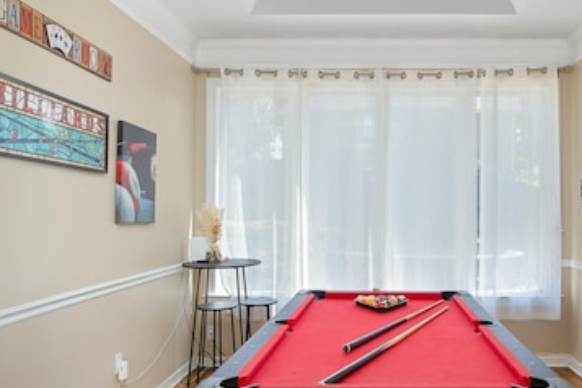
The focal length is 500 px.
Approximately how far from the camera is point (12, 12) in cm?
234

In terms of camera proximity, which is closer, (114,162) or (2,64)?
(2,64)

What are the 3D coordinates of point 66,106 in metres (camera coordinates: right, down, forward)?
(-1.06, -0.42, 2.67)

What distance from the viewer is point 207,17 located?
386cm

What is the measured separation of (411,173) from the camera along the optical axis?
4046 millimetres

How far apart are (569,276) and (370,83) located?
7.61 ft

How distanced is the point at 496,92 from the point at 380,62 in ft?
3.24

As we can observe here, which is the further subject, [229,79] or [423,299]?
[229,79]

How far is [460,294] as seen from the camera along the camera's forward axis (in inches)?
117

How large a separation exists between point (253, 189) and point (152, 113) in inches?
39.2

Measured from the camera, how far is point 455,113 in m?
4.01

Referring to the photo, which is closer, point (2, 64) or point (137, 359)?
point (2, 64)

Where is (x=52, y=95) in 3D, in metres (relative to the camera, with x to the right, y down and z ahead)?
(-1.08, -0.45, 2.57)

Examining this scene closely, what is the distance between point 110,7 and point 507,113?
2.93 meters

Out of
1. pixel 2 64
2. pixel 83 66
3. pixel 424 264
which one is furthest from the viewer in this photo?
pixel 424 264

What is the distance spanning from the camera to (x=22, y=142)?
2371 millimetres

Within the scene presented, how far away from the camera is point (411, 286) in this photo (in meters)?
4.00

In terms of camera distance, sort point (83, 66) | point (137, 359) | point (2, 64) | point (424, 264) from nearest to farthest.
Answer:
1. point (2, 64)
2. point (83, 66)
3. point (137, 359)
4. point (424, 264)

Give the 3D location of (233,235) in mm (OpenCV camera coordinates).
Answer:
(-440, 344, 4259)

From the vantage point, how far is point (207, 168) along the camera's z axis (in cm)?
436

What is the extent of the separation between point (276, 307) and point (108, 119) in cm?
202

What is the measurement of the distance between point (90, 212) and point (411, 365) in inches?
76.9

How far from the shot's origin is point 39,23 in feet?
8.21
